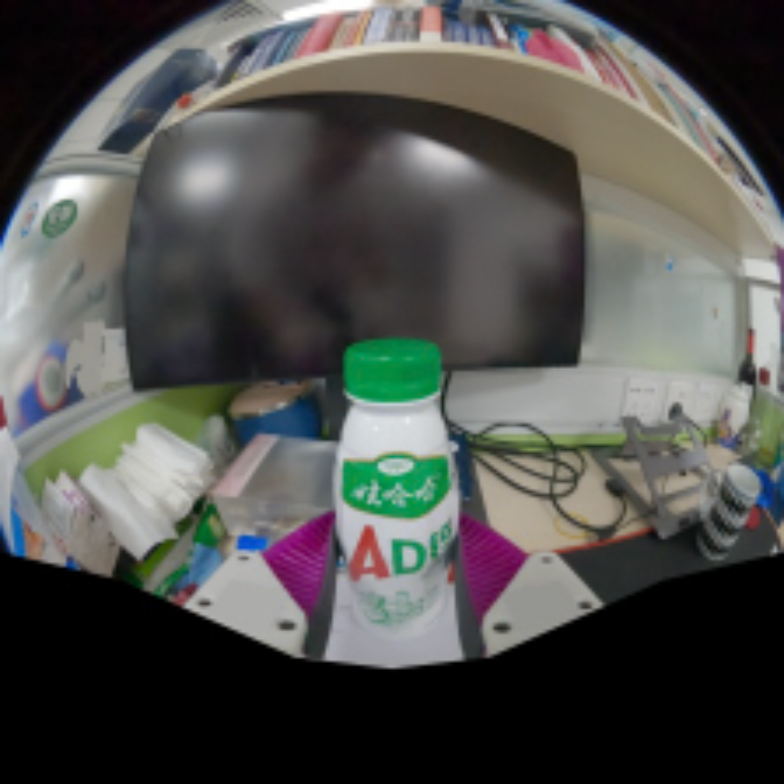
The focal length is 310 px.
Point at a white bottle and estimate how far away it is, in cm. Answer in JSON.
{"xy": [397, 481], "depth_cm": 9.8}
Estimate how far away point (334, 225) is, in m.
0.266
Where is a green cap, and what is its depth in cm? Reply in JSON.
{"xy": [376, 372], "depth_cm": 9.4}
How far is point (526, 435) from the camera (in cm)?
45.5
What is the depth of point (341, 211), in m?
0.262
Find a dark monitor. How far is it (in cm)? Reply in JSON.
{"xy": [274, 239], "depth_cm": 25.8}
